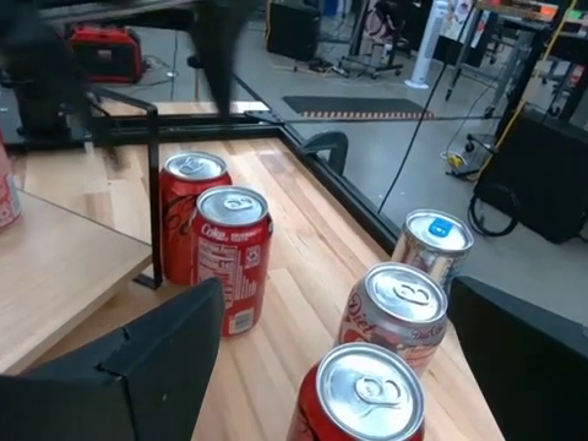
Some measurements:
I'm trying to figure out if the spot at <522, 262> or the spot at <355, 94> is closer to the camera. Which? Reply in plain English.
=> Of the spot at <355, 94> and the spot at <522, 262>, the one nearer the lens is the spot at <522, 262>.
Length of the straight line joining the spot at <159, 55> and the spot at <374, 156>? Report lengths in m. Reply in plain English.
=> The spot at <374, 156> lies at a distance from the spot at <159, 55> of about 2.25m.
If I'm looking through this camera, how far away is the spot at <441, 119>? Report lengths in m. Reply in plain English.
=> The range from the camera to the spot at <441, 119> is 3.63m.
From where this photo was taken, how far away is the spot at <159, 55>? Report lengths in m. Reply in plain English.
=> In camera coordinates, the spot at <159, 55> has a depth of 3.63m.
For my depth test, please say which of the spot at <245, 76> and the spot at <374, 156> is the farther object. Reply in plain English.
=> Of the spot at <245, 76> and the spot at <374, 156>, the one sitting further away is the spot at <245, 76>.
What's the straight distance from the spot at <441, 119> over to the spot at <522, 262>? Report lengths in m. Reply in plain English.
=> Taking depth into account, the spot at <441, 119> and the spot at <522, 262> are 2.10m apart.
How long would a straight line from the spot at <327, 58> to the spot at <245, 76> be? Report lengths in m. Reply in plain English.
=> In the real scene, the spot at <327, 58> and the spot at <245, 76> are separated by 1.25m, point to point.
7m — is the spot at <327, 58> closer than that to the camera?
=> yes
